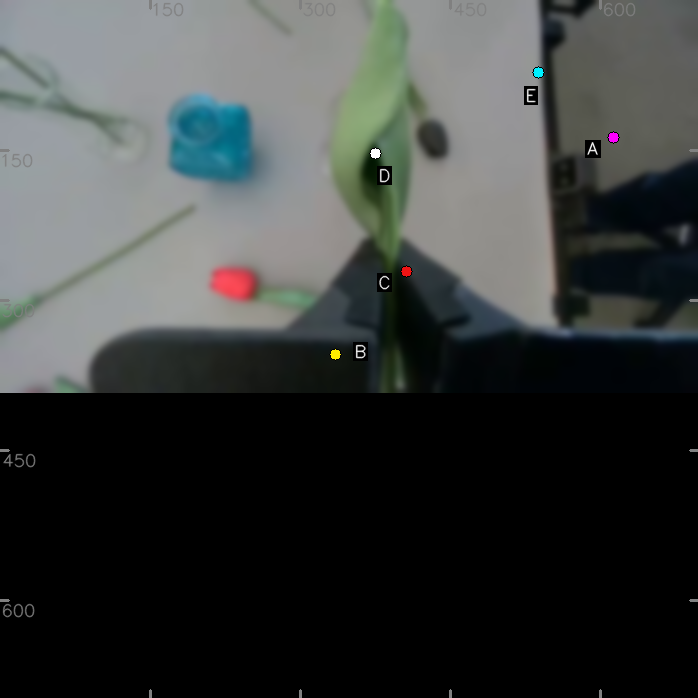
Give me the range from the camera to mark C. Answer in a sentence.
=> The distance between the lens and mark C is 8.3 cm.
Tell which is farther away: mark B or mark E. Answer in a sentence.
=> Between mark B and mark E, the greater distance from the camera belongs to mark E.
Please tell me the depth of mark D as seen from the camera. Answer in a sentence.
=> Mark D has a depth from the camera of 9.1 cm.
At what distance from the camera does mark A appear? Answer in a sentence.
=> From where the picture was taken, mark A is about 143.9 cm away.
